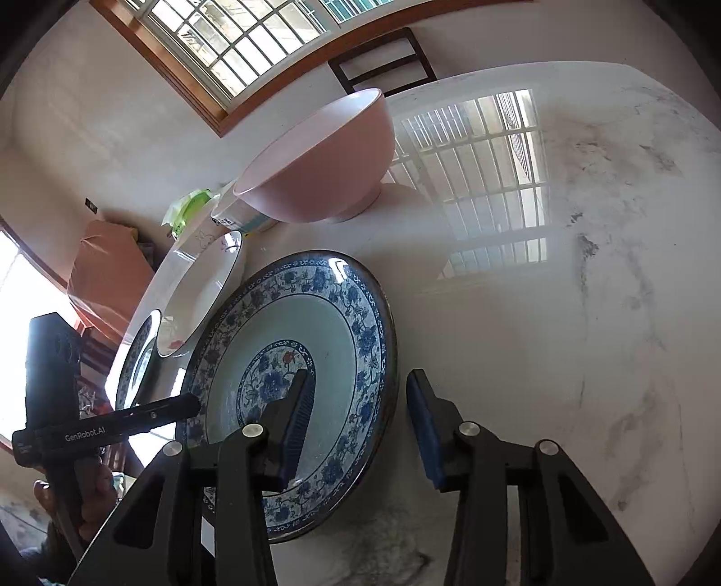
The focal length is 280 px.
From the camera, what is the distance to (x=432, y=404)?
0.089 metres

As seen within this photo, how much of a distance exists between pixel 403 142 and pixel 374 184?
0.408 feet

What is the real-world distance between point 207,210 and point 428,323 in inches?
15.89

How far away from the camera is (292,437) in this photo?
79 millimetres

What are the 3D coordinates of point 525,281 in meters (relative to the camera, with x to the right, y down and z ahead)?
(0.082, -0.012, 0.119)

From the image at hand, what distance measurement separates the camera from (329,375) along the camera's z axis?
14.4 cm

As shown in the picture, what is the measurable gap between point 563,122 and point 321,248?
0.848ft

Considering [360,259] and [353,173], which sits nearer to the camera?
[353,173]

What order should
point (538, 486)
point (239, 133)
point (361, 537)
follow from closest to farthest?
point (538, 486)
point (361, 537)
point (239, 133)

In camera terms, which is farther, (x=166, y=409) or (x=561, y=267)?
(x=166, y=409)

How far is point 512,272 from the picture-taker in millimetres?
126

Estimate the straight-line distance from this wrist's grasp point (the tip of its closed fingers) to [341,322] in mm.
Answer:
38

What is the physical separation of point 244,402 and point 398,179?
21.9 centimetres

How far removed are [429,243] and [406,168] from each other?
0.108 m

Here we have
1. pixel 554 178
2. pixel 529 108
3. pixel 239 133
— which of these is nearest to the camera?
pixel 554 178

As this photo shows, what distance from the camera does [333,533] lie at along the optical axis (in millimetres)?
99

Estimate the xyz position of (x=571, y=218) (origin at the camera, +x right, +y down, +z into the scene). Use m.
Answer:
(0.122, -0.050, 0.119)

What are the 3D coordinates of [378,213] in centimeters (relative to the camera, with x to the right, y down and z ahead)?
(1.5, -7.3, 21.1)

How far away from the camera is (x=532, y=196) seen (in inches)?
5.56

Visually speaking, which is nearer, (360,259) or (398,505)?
(398,505)

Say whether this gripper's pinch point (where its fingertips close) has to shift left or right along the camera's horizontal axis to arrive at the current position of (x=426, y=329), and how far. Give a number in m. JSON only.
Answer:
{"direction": "right", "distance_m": 0.032}

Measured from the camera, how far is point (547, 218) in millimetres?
128

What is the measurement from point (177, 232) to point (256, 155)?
2.856 ft

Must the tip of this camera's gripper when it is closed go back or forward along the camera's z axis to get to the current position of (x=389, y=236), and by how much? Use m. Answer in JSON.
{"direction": "forward", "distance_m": 0.060}

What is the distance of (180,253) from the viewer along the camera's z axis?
0.323 metres

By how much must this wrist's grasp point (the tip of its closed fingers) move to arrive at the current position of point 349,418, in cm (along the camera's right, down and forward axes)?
(-0.6, 1.5, -0.9)

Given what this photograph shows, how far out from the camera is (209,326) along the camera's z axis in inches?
8.48
